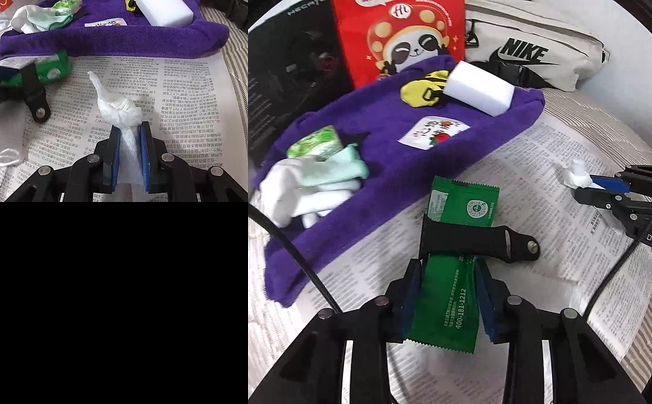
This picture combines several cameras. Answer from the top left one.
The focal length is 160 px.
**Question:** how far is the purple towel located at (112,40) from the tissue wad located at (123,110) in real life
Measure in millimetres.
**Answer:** 99 millimetres or so.

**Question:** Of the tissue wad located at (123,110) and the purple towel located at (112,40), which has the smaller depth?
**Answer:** It looks like the tissue wad is nearer.

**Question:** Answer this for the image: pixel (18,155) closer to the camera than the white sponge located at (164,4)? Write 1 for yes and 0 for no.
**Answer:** 1

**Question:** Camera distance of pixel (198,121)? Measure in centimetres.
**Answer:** 12.3 centimetres, roughly.

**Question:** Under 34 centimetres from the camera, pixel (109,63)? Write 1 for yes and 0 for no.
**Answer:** 1

